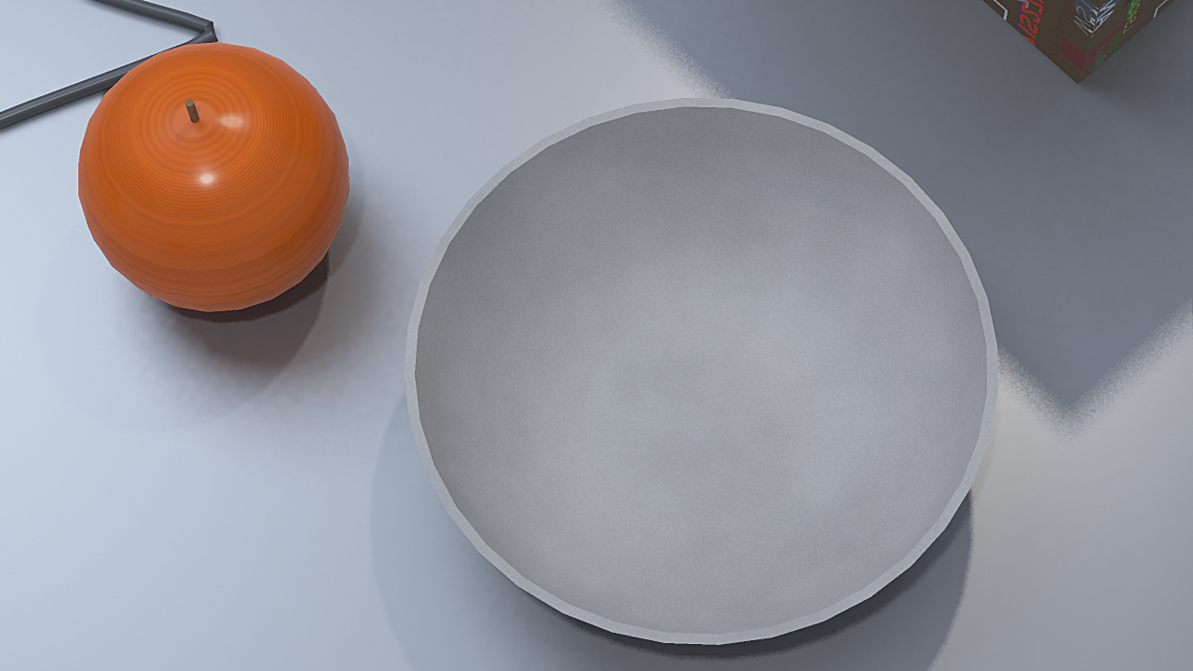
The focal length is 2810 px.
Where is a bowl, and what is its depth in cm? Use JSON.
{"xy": [701, 371], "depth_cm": 84.9}
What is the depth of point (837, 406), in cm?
84.3
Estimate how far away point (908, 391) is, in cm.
83.2
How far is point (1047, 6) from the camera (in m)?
0.870
